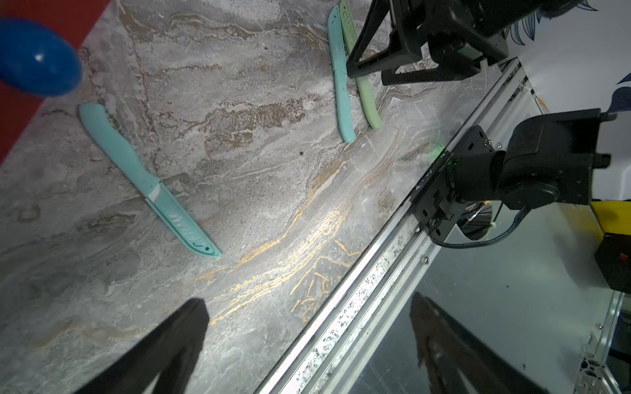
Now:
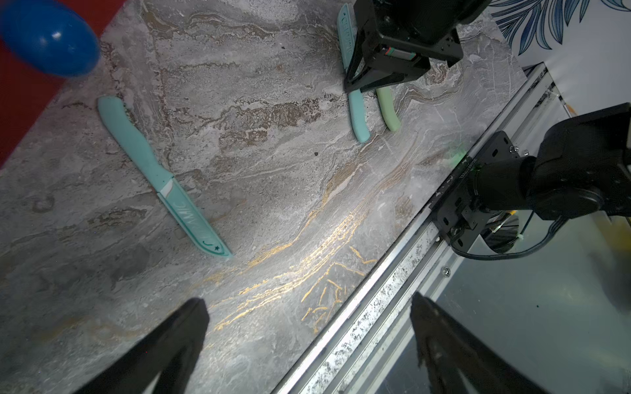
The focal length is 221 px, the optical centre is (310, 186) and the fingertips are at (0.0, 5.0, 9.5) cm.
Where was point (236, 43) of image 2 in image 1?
[219, 44]
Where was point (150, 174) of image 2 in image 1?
[137, 179]
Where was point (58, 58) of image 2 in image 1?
[42, 79]
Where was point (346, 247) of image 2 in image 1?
[331, 241]
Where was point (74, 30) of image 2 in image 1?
[56, 52]
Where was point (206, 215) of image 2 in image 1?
[195, 218]
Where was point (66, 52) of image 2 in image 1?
[49, 72]
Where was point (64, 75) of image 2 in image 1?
[47, 94]
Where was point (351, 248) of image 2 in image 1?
[336, 242]
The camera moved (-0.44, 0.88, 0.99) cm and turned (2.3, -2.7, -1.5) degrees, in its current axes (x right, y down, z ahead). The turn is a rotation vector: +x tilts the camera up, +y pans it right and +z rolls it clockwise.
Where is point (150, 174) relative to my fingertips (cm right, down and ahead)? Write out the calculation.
Same point in image 1: (137, 179)
Lens distortion: small
Corrected for the turn = (137, 179) rotated by (-2.3, 2.7, 1.5) degrees = (153, 184)
Disparity in y = 184 - 174 = 10 px
Pixels from centre = 184 - 186 = -2 px
Depth = (focal length × move down - pixels from centre × move ahead) / disparity = (221 × 0.88 - (-2) × 0.99) / 10 = (194.48 - (-1.98)) / 10 = 196.46 / 10 = 19.6 cm
Right of the camera = (x - centre x) × depth / focal length = (150 - 310) × 19.6 / 221 = -14.2 cm
Down from the camera = (y - centre y) × depth / focal length = (174 - 186) × 19.6 / 221 = -1.1 cm
From the fingertips = (right, down, depth) - fingertips = (-14.2, -1.1, 19.6) - (0.0, 5.0, 9.5) = (-14.2, -6.1, 10.1) cm
Between the fingers? no
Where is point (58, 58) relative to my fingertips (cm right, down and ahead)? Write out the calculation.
Same point in image 1: (42, 79)
Lens distortion: small
Corrected for the turn = (42, 79) rotated by (-2.3, 2.7, 1.5) degrees = (73, 89)
Disparity in y = 89 - 58 = 31 px
Pixels from centre = 89 - 186 = -97 px
Depth = (focal length × move down - pixels from centre × move ahead) / disparity = (221 × 0.88 - (-97) × 0.99) / 31 = (194.48 - (-96.03)) / 31 = 290.51 / 31 = 9.4 cm
Right of the camera ≈ -10.9 cm
Down from the camera ≈ -5.1 cm
From the fingertips = (right, down, depth) - fingertips = (-10.9, -5.1, 9.4) - (0.0, 5.0, 9.5) = (-10.9, -10.1, -0.1) cm
Between the fingers? no
